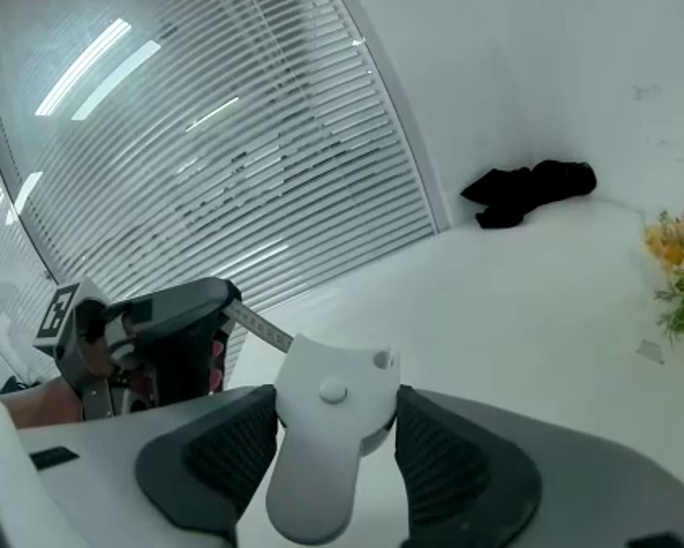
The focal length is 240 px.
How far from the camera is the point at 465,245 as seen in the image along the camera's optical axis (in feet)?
1.496

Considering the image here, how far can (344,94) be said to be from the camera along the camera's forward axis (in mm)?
454

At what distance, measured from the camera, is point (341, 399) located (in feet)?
0.305

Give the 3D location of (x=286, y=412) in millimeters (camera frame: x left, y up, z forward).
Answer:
(22, -56, 91)

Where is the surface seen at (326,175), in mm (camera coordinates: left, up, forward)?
(33, 215, 512)

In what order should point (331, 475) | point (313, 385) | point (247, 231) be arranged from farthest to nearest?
1. point (247, 231)
2. point (313, 385)
3. point (331, 475)

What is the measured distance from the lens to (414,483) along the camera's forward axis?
0.072 meters

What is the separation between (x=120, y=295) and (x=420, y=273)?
800 mm

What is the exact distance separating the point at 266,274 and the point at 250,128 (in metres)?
0.336

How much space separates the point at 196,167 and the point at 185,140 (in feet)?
0.221

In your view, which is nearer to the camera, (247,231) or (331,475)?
(331,475)

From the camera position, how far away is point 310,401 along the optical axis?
9.4 centimetres

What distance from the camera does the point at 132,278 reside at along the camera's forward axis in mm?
549

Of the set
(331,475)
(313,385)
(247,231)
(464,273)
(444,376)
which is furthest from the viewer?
(247,231)

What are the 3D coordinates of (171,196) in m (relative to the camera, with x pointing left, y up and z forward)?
(0.396, 0.177, 0.483)

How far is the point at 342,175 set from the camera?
516mm

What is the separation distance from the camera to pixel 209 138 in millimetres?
448

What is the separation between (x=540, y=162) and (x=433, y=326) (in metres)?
0.497

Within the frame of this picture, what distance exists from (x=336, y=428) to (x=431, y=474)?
0.124ft

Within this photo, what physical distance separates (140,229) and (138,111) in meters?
0.284

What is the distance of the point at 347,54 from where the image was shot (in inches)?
16.58

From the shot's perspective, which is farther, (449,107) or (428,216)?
(428,216)

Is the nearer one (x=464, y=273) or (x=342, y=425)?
(x=342, y=425)
